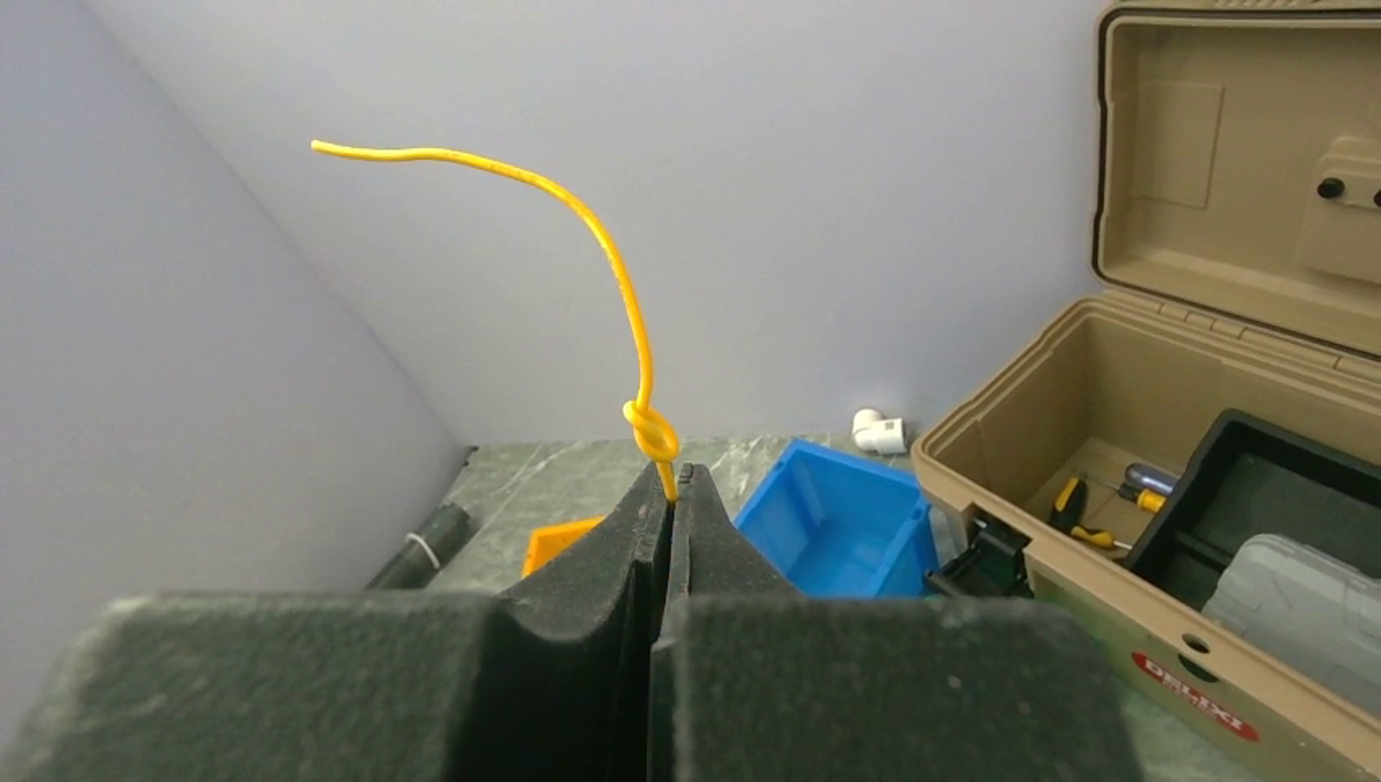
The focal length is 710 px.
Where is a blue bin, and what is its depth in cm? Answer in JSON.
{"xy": [831, 520], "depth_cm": 73.5}
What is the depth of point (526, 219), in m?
0.751
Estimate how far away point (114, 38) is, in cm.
70.8
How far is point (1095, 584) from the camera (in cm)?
43.4
